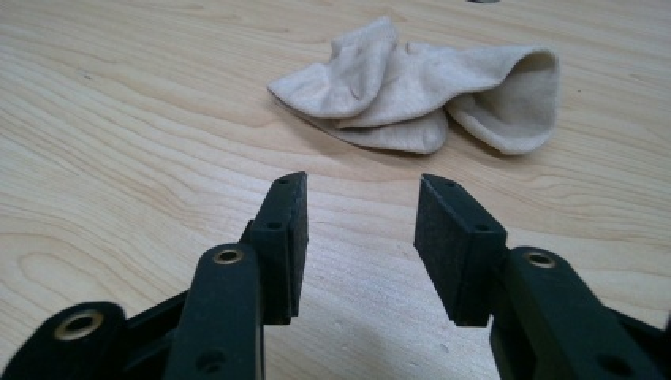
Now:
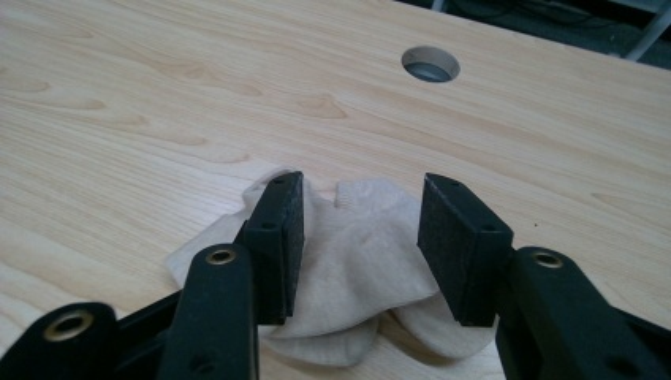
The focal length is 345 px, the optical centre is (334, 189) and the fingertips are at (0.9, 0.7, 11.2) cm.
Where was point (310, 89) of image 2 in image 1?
[373, 3]
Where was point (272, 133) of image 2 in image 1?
[344, 28]
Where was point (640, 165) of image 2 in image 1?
out of view
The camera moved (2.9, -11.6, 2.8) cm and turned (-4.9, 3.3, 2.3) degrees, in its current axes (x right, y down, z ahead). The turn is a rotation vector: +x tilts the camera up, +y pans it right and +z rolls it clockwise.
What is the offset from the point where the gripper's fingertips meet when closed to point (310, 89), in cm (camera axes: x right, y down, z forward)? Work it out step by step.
Same point in image 1: (373, 3)
Lens distortion: small
Corrected for the turn = (373, 3) rotated by (4.9, -3.3, -2.3) degrees = (346, -37)
Shift in y = -37 - 89 = -126 px
Pixels from centre = -37 - 189 = -226 px
Depth = (focal length * move down - pixels from centre * move ahead) / shift = (345 * (-11.6) - (-226) * 2.8) / (-126) = (-4002 - (-632.8)) / (-126) = -3369.2 / (-126) = 26.7 cm
Right of the camera = (x - centre x) * depth / focal length = (310 - 334) * 26.7 / 345 = -1.9 cm
Down from the camera = (y - centre y) * depth / focal length = (89 - 189) * 26.7 / 345 = -7.7 cm
From the fingertips = (right, down, depth) - fingertips = (-1.9, -7.7, 26.7) - (0.9, 0.7, 11.2) = (-2.8, -8.4, 15.5) cm
Between the fingers? no
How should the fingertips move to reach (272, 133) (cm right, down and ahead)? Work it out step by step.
Same point in image 1: (344, 28)
Lens distortion: small
Corrected for the turn = (344, 28) rotated by (4.9, -3.3, -2.3) degrees = (317, -9)
Shift in y = -9 - 133 = -142 px
Pixels from centre = -9 - 189 = -198 px
Depth = (focal length * move down - pixels from centre * move ahead) / shift = (345 * (-11.6) - (-198) * 2.8) / (-142) = (-4002 - (-554.4)) / (-142) = -3447.6 / (-142) = 24.3 cm
Right of the camera = (x - centre x) * depth / focal length = (272 - 334) * 24.3 / 345 = -4.4 cm
Down from the camera = (y - centre y) * depth / focal length = (133 - 189) * 24.3 / 345 = -3.9 cm
From the fingertips = (right, down, depth) - fingertips = (-4.4, -3.9, 24.3) - (0.9, 0.7, 11.2) = (-5.3, -4.6, 13.1) cm
Between the fingers? no
